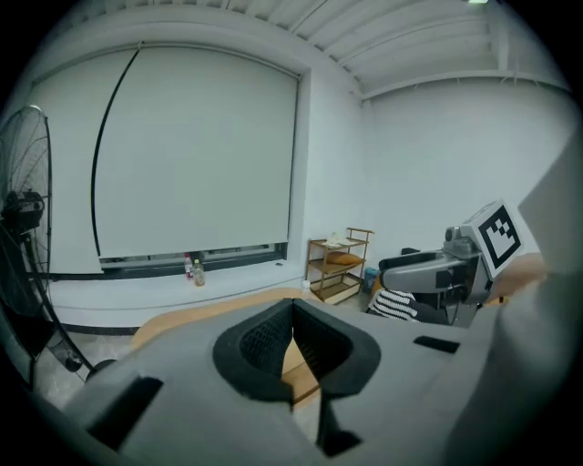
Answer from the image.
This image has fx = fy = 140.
Find the distance between pixel (379, 173) and the camera.
=> around 62.0 in
So is pixel (218, 258) further from the camera than 30 in, would you say? Return a boolean.
=> true
I want to know how far pixel (168, 278) is from the camera.
=> around 36.0 in
Relative to pixel (181, 174), how far back does pixel (311, 179) sit?
=> around 17.0 in
If I drew a straight line from pixel (181, 174) to pixel (379, 173), how long would it be?
=> around 84.6 in
Check whether the distance from the camera to pixel (234, 194) is below 20 in. Return a boolean.
=> false
How long would a straight line from pixel (234, 194) to pixel (311, 179) be?
=> around 28.1 in
Give me the range from the camera to pixel (338, 321).
=> around 2.7 in
